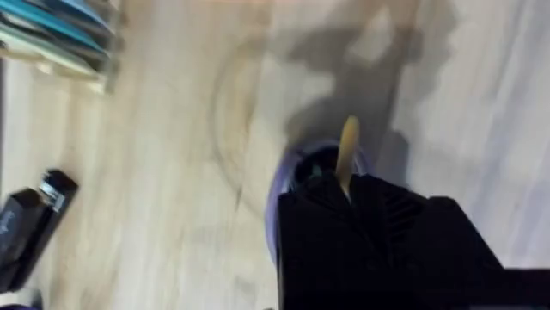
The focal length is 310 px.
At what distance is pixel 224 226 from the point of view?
0.36 metres

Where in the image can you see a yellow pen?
(349, 151)

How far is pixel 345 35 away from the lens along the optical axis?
30.9cm

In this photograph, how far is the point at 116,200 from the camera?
38.3 cm

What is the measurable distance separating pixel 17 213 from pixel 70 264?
108 mm

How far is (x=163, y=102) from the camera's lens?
353 millimetres

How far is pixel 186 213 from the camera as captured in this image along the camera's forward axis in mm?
369

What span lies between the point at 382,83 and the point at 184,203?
0.26m

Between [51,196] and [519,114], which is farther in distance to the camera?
[51,196]

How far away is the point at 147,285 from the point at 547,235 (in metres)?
0.44

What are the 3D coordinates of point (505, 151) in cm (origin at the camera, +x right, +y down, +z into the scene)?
(22.3, -0.6, 30.0)

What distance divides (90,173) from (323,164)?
11.25 inches

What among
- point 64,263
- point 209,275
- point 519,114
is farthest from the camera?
point 64,263

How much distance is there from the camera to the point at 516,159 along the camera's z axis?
299 millimetres

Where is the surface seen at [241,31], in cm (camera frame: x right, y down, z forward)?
(-3.3, -13.1, 32.5)

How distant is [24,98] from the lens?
0.39m

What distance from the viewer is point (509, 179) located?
0.30m

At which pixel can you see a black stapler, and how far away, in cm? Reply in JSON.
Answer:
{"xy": [31, 225], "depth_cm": 37.2}

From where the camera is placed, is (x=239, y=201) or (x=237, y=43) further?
(x=239, y=201)
